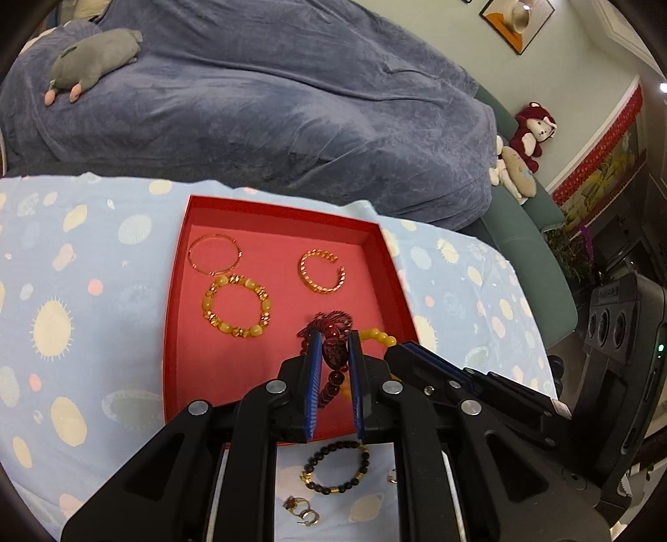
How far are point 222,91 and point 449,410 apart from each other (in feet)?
2.821

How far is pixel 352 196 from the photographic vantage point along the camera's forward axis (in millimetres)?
904

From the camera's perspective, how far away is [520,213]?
1202 mm

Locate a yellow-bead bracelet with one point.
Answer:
[236, 307]

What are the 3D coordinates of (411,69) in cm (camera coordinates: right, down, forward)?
(39.3, -102.5, 96.4)

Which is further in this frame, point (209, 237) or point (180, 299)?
point (209, 237)

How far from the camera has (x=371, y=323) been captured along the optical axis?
0.303m

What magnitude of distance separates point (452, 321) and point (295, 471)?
1.026ft

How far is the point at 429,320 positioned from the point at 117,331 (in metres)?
0.385

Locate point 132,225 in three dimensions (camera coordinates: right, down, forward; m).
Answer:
(-0.238, -0.053, 0.232)

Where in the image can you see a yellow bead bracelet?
(377, 335)

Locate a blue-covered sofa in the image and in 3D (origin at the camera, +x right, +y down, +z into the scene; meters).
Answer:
(271, 104), at (-0.187, -0.498, 0.638)

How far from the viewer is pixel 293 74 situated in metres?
0.809

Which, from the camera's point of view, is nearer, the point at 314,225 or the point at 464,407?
the point at 464,407

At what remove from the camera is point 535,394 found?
0.125 metres

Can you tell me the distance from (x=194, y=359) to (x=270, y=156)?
0.665 metres

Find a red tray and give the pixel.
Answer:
(179, 266)

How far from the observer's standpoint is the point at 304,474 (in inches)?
6.91

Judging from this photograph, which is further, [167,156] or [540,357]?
[167,156]

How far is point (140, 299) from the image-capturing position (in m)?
0.199

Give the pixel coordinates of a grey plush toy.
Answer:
(96, 58)

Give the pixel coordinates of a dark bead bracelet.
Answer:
(337, 467)

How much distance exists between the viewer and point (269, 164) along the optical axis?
73.1 centimetres
